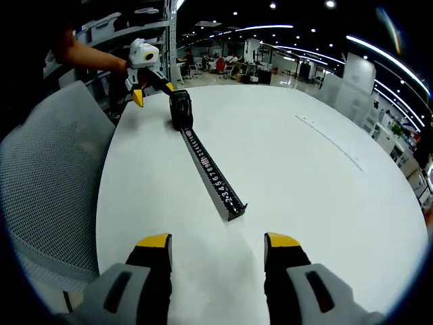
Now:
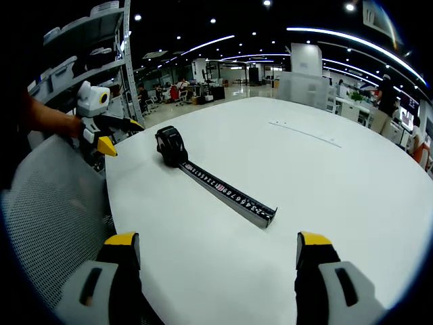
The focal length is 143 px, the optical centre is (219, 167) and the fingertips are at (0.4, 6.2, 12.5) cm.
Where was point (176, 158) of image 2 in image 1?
[181, 122]
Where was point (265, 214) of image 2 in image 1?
[233, 206]
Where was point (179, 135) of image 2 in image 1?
[189, 101]
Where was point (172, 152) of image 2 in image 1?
[178, 115]
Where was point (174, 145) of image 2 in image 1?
[180, 108]
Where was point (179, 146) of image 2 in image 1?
[185, 111]
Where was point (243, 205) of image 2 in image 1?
[215, 187]
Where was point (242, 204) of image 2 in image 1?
[216, 185]
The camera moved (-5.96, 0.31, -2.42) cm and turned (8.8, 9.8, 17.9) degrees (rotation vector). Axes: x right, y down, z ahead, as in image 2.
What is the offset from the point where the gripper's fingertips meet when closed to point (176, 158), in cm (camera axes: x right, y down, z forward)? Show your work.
In image 1: (181, 122)
Lens distortion: too large to triangulate
Depth by eye ≈ 31.6 cm
Right of the camera ≈ -9.7 cm
Down from the camera ≈ -1.9 cm
From the fingertips = (right, down, depth) − fingertips = (-9.7, -1.9, 31.6) − (0.4, 6.2, 12.5) = (-10.1, -8.1, 19.1) cm
Between the fingers? no
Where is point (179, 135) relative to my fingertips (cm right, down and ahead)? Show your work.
In image 1: (189, 101)
Lens distortion: too large to triangulate
Depth by eye ≈ 31.3 cm
Right of the camera ≈ -9.1 cm
Down from the camera ≈ -7.2 cm
From the fingertips = (right, down, depth) − fingertips = (-9.1, -7.2, 31.3) − (0.4, 6.2, 12.5) = (-9.5, -13.4, 18.8) cm
Between the fingers? no
